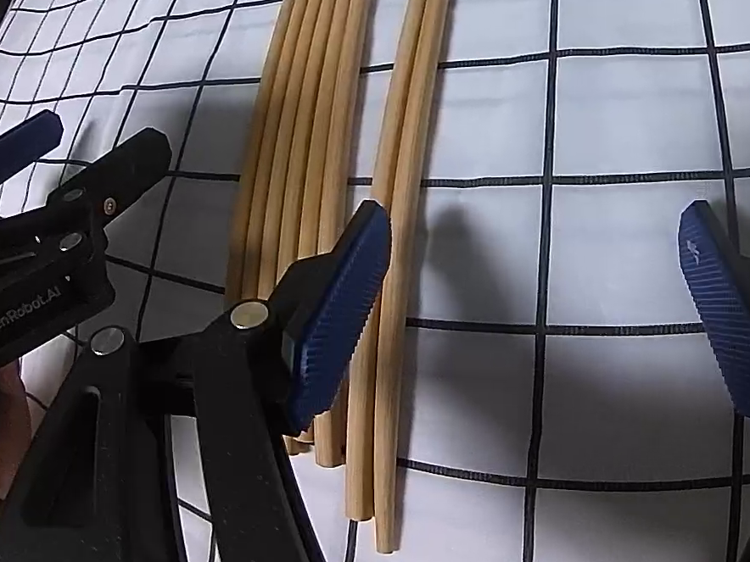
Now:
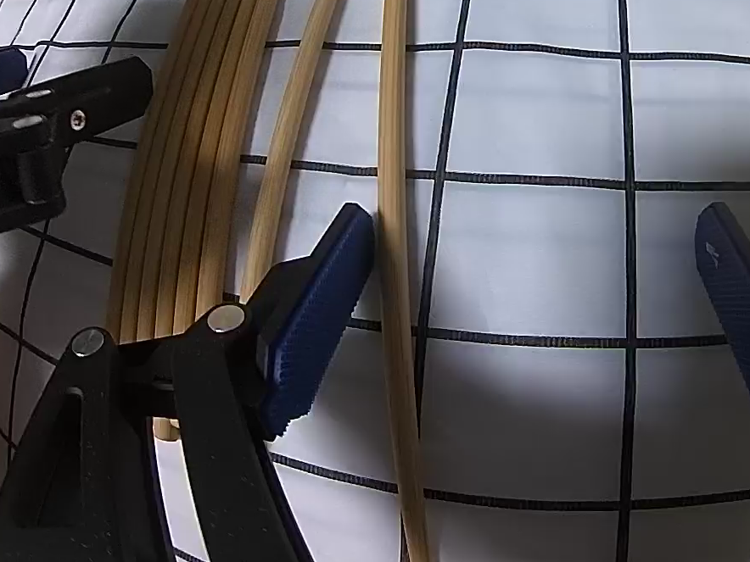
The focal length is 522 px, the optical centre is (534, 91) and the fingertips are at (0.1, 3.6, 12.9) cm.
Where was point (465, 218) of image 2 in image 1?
[576, 219]
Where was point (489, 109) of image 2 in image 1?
[589, 114]
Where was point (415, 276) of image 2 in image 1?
[528, 277]
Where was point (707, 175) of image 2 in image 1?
out of view
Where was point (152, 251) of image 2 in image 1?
[265, 276]
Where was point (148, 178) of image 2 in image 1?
[254, 208]
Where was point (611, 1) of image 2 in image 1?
out of view
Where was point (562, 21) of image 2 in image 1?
[648, 22]
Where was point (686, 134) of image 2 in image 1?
out of view
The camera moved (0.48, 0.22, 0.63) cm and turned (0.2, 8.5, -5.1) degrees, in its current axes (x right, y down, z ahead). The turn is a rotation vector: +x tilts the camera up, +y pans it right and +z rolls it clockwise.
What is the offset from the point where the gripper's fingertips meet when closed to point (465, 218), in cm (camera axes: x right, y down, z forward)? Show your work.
Same point in image 1: (576, 219)
Lens distortion: too large to triangulate
Depth by eye ≈ 12.1 cm
Right of the camera = (x − centre x) × depth / focal length = (465 − 534) × 12.1 / 522 = -1.6 cm
Down from the camera = (y − centre y) × depth / focal length = (218 − 91) × 12.1 / 522 = 2.9 cm
Offset = (right, down, depth) − fingertips = (-1.6, 2.9, 12.1) − (0.1, 3.6, 12.9) = (-1.7, -0.7, -0.8) cm
If I closed now, would that point be between the fingertips? yes
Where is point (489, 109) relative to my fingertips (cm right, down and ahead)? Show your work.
Same point in image 1: (589, 114)
Lens distortion: too large to triangulate
Depth by eye ≈ 13.6 cm
Right of the camera = (x − centre x) × depth / focal length = (489 − 534) × 13.6 / 522 = -1.2 cm
Down from the camera = (y − centre y) × depth / focal length = (109 − 91) × 13.6 / 522 = 0.5 cm
Offset = (right, down, depth) − fingertips = (-1.2, 0.5, 13.6) − (0.1, 3.6, 12.9) = (-1.3, -3.1, 0.7) cm
If I closed now, would that point be between the fingertips? no
